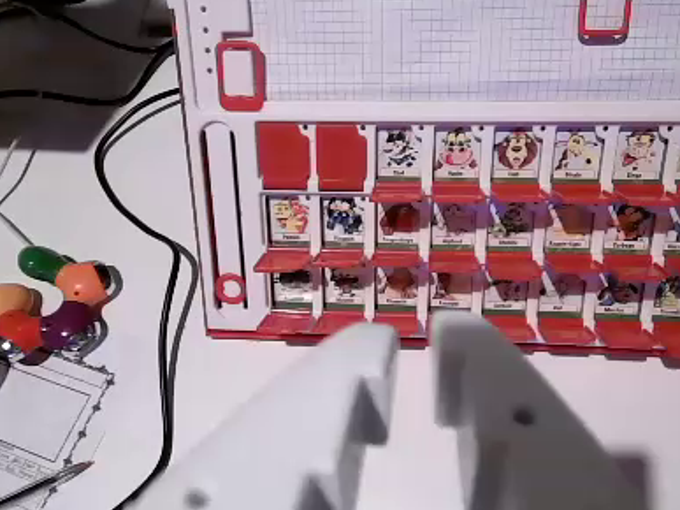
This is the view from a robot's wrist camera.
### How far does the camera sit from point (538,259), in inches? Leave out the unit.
13.2

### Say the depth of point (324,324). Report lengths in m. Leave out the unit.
0.357

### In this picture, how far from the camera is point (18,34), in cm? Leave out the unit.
51.7

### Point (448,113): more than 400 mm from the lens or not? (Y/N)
N

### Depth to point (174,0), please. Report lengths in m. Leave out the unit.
0.313

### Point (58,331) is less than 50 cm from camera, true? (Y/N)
Y

